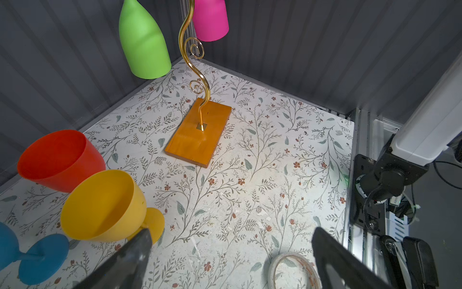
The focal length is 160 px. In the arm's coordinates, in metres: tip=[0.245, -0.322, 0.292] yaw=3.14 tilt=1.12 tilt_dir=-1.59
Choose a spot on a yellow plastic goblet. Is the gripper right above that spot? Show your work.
Yellow plastic goblet: pixel (105, 205)
Where the gripper would land: (225, 265)
Gap right in the picture ~ -0.192 m
Gap up in the picture ~ 0.070 m
Picture right, in the arm's axes = (cos(yaw), sin(yaw)) = (cos(3.14), sin(3.14)) = (-1.000, 0.002)
Picture up, in the arm's axes = (-sin(yaw), cos(yaw)) = (-0.002, -1.000)
Move = gap right * picture right + gap up * picture up = -0.192 * (-1.000, 0.002) + 0.070 * (-0.002, -1.000) = (0.192, -0.070) m
New position = tip + move = (0.245, -0.322) + (0.192, -0.070) = (0.437, -0.392) m
Distance to move = sqrt(0.192**2 + (-0.070)**2) = 0.204 m
Lined up (within 0.02 m)? 0.204 >= 0.02, so no
